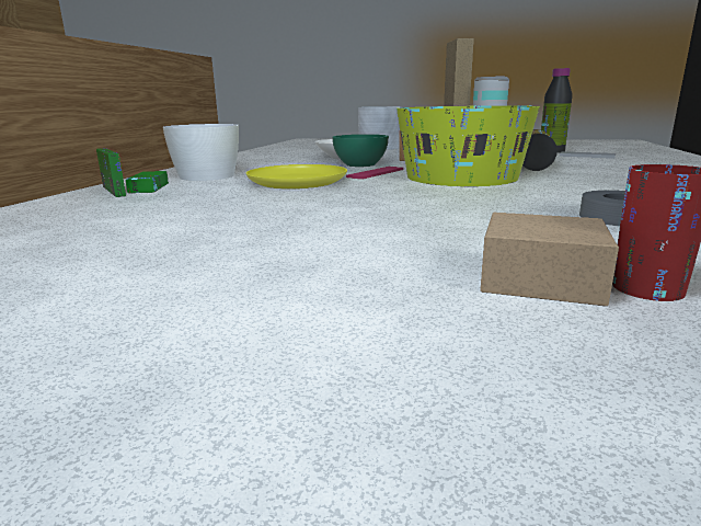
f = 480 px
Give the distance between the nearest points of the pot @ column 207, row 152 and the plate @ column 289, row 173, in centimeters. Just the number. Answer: 4.4
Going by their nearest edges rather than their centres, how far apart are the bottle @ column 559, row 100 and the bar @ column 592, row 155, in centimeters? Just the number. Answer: 2.5
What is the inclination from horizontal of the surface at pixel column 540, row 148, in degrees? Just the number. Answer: 90
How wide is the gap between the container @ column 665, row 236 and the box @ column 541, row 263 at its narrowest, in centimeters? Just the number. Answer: 0.6
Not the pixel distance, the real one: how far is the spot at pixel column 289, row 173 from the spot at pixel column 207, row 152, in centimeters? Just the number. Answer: 11.6
